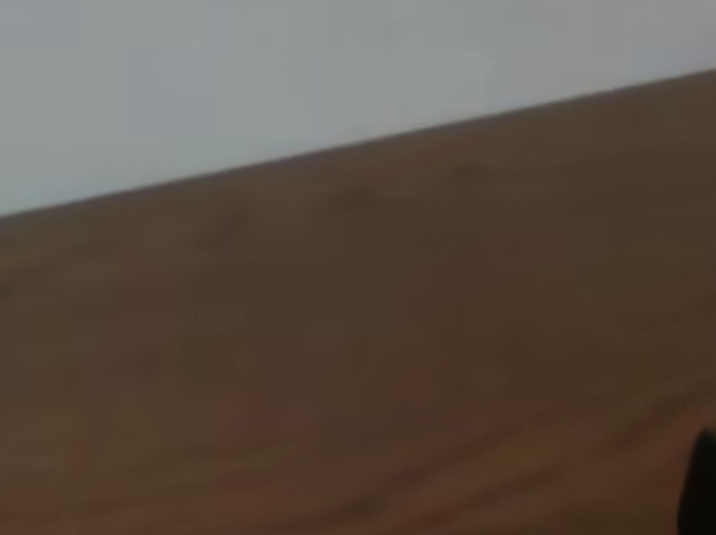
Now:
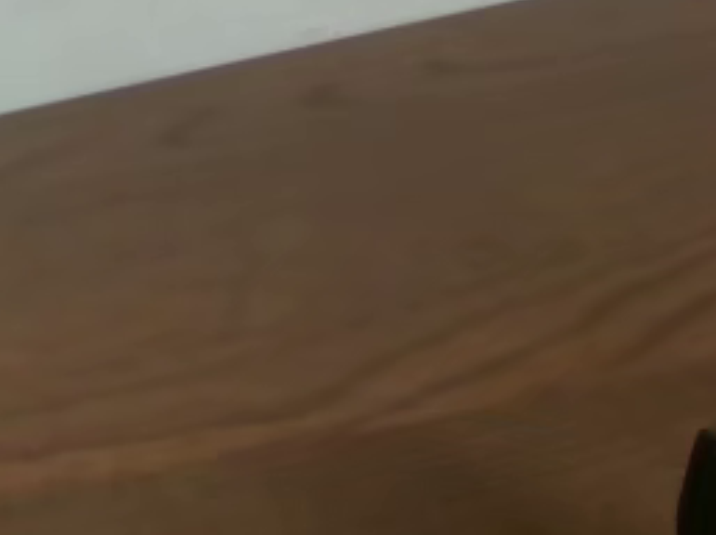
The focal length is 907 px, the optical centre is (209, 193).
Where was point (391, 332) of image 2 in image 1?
[424, 443]
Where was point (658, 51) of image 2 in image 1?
[687, 159]
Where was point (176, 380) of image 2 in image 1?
[211, 486]
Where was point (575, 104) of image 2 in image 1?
[604, 212]
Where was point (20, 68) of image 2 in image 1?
[61, 165]
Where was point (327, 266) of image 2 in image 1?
[360, 372]
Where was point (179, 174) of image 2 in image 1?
[214, 274]
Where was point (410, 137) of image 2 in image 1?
[442, 242]
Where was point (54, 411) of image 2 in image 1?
[90, 514]
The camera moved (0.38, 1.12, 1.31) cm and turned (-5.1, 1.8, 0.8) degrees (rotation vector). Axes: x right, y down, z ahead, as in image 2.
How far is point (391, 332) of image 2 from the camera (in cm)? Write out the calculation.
In image 1: (424, 443)
Lens distortion: small
With the camera's turn undone = (424, 443) rotated by (5.1, -1.8, -0.8) degrees = (393, 354)
Shift in y = 354 − 332 = 22 px
Pixels from centre = 354 − 193 = 161 px
Depth = (focal length × move down − pixels from centre × move ahead) ÷ shift = (907 × 1.12 − 161 × 1.31) ÷ 22 = (1015.84 − 210.91) ÷ 22 = 804.93 ÷ 22 = 36.6 cm
